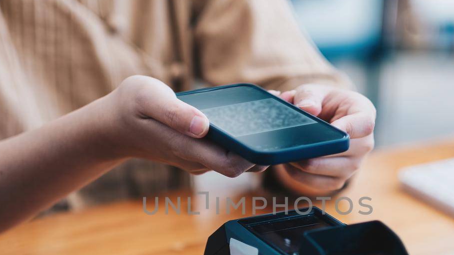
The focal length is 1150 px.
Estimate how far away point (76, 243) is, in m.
1.104
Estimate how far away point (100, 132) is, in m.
0.970
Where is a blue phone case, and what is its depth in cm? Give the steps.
Pixel: (279, 152)
Endpoints: (177, 94), (346, 150)
Size in the image = sqrt((346 - 177)^2 + (150 - 94)^2) = 178 px
Real size ≈ 13.0 cm
Distance = focal length * real size / size in the image = 1150 * 13.0 / 178 = 84.0 cm
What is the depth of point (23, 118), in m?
1.201
